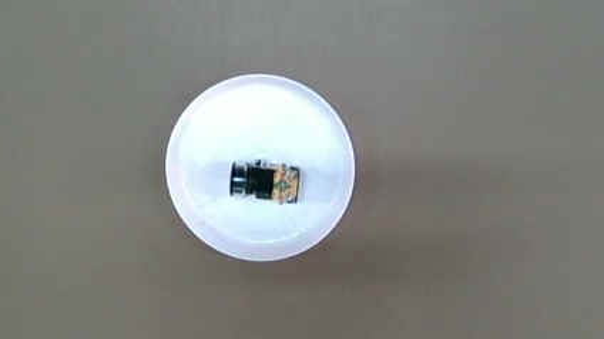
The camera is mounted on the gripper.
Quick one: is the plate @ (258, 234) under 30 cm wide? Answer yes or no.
Yes.
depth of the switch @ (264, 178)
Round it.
I'd estimate 53 cm.
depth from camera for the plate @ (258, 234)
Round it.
The depth is 56 cm.
